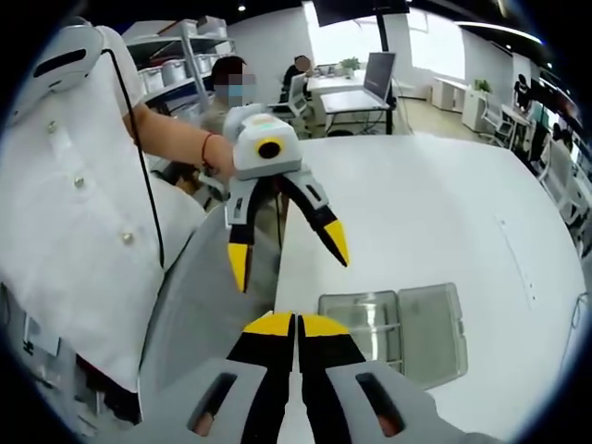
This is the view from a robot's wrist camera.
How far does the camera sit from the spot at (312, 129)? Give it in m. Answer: The spot at (312, 129) sits about 2.693 metres away.
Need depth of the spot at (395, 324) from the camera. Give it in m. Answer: Its depth is about 0.221 metres.
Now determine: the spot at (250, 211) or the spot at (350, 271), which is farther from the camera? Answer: The spot at (350, 271) is farther.
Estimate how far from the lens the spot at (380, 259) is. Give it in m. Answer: I'd estimate 0.340 metres.
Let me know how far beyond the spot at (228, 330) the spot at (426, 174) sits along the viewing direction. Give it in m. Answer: Something like 0.214 metres.
